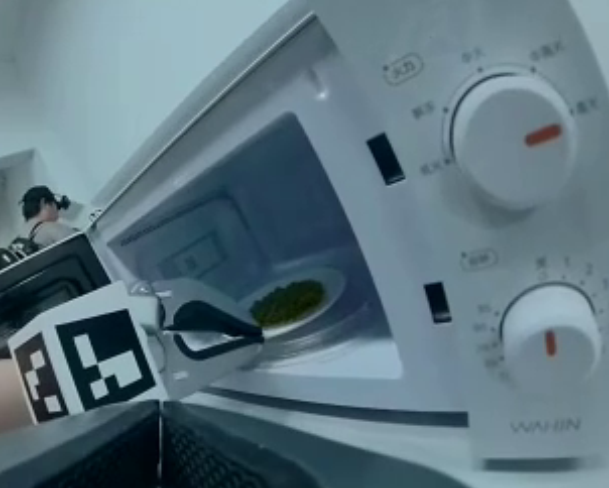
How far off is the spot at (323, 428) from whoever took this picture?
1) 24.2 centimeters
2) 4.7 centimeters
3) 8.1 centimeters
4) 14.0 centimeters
1)
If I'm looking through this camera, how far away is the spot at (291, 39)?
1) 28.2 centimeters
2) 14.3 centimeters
2)
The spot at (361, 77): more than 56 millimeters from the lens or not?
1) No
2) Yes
2)
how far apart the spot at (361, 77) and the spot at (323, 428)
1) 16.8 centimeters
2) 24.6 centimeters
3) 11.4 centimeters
2)
